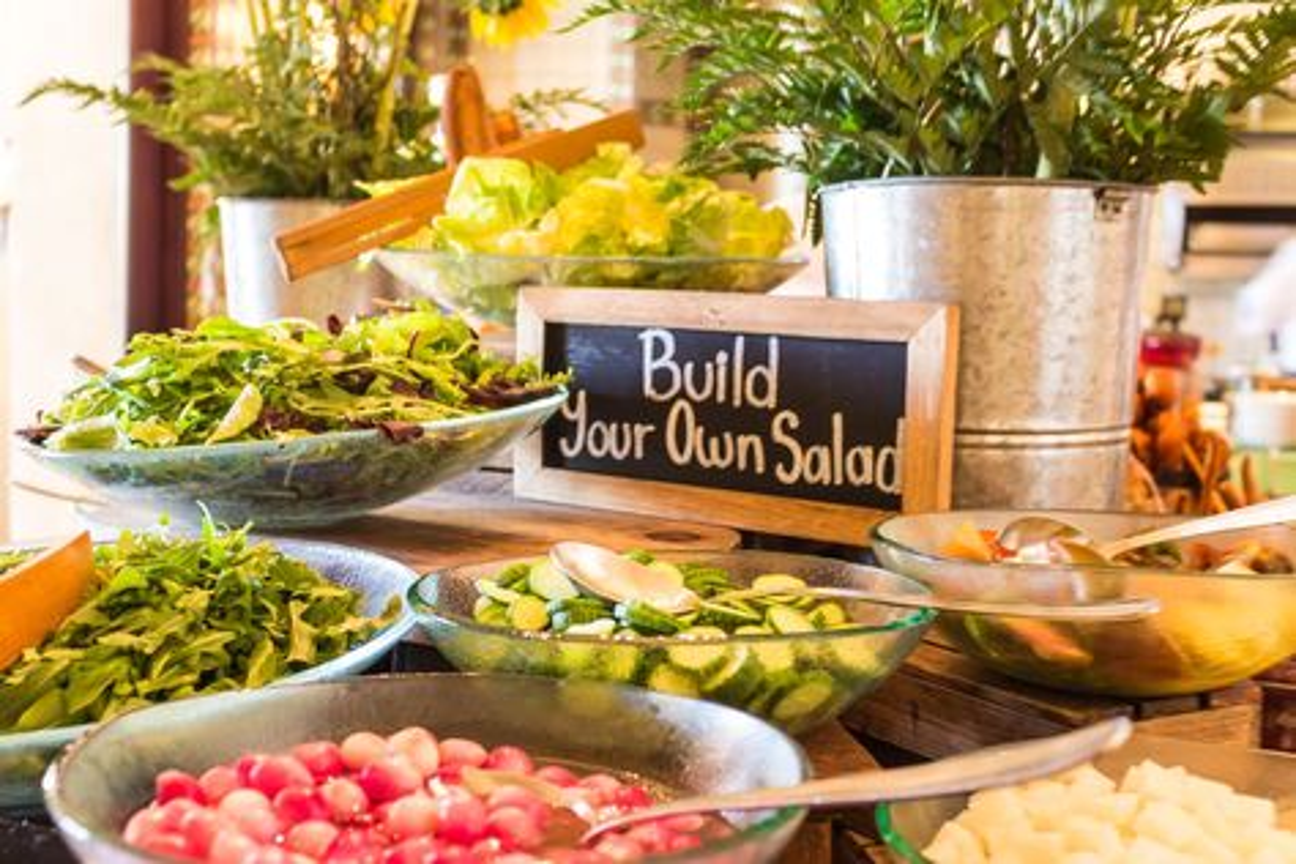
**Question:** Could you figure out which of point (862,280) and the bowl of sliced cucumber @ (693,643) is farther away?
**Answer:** point (862,280)

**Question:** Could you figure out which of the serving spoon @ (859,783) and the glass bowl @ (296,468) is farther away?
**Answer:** the glass bowl

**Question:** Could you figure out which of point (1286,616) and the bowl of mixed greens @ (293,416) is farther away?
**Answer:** the bowl of mixed greens @ (293,416)

